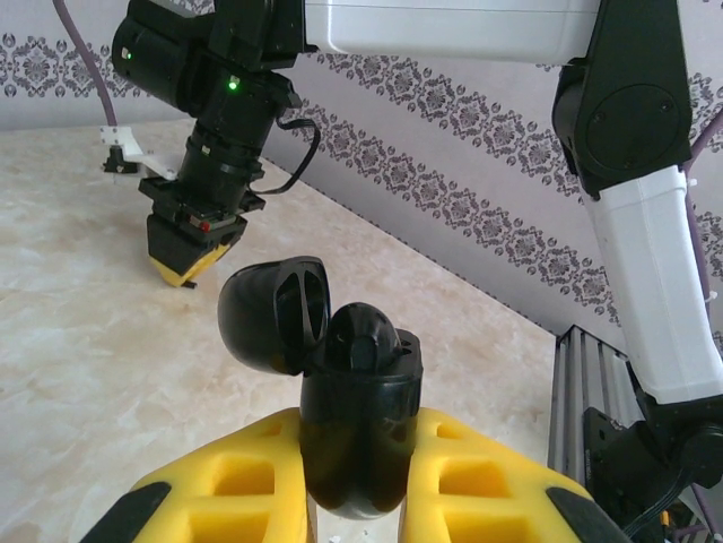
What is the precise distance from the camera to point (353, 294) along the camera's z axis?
535mm

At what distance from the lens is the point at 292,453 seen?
2.79 inches

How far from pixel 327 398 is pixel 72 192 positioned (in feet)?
1.70

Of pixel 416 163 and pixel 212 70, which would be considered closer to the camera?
pixel 212 70

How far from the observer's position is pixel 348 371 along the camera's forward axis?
0.230 feet

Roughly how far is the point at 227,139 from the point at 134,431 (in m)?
0.22

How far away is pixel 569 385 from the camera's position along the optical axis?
568 millimetres

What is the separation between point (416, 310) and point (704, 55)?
0.47 m

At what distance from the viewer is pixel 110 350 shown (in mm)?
338

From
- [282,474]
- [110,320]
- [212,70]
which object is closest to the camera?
[282,474]

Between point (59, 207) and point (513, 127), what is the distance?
596 millimetres

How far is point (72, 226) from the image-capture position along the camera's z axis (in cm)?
43.3

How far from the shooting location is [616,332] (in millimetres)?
690

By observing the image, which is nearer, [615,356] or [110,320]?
[110,320]

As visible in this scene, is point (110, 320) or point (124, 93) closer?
point (110, 320)

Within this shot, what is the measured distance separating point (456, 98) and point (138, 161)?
48.5cm

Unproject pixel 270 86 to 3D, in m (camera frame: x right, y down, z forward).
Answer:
(-0.063, -0.142, 0.333)

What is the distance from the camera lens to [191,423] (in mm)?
317

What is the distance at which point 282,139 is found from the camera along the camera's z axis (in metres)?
0.83

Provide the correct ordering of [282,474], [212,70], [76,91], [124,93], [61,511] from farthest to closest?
[124,93]
[76,91]
[212,70]
[61,511]
[282,474]

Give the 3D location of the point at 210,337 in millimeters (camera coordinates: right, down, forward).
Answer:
(-126, 55, 390)

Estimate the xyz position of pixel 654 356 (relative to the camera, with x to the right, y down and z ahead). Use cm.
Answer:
(23.6, 6.4, 34.5)

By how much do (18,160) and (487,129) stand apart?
61.1cm
